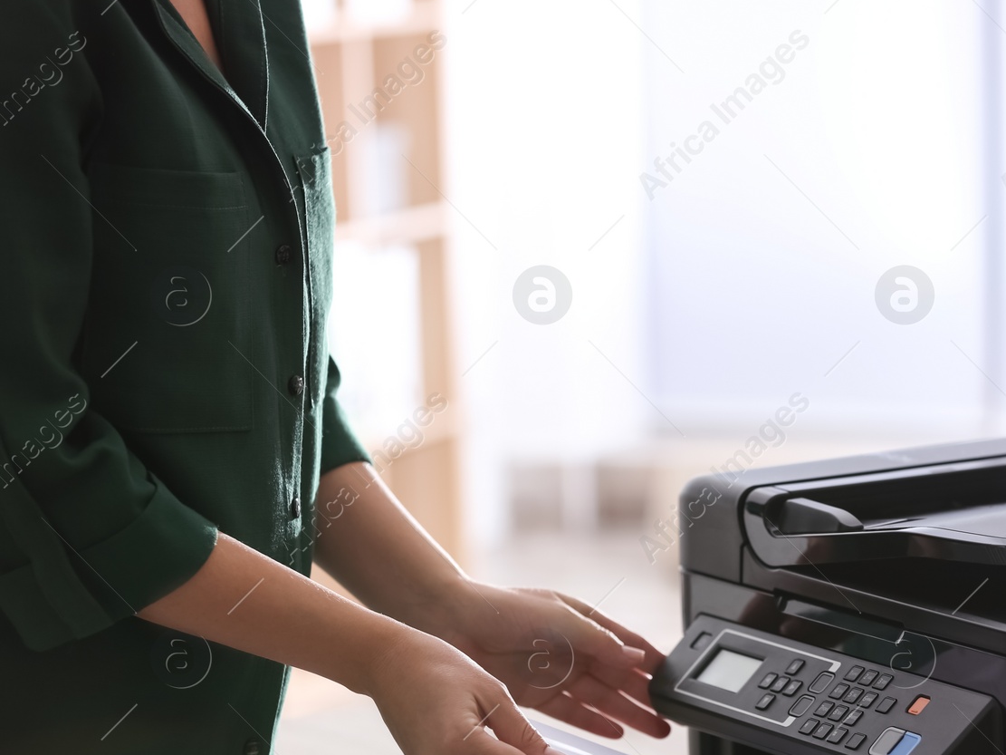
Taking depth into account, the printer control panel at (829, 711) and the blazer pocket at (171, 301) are 0.4m apart.
